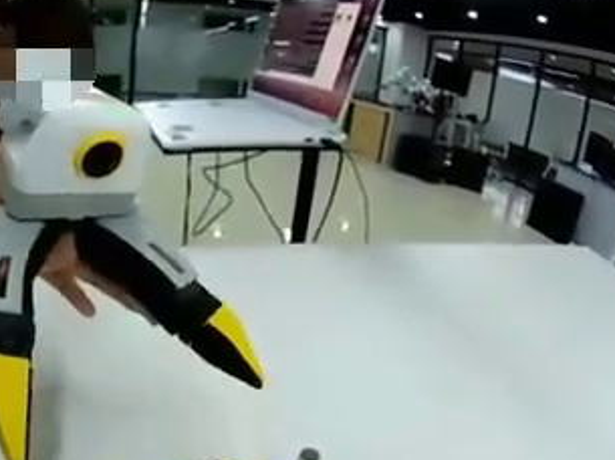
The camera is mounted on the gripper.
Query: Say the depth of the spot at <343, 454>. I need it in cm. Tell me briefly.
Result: Approximately 27.2 centimetres.
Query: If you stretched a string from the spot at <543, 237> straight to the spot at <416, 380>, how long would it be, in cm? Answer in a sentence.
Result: I get 453.7 centimetres.
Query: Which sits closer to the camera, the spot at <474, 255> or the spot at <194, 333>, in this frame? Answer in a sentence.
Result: That would be the spot at <194, 333>.
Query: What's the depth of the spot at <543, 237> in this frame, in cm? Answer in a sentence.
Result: It's 416.0 centimetres away.
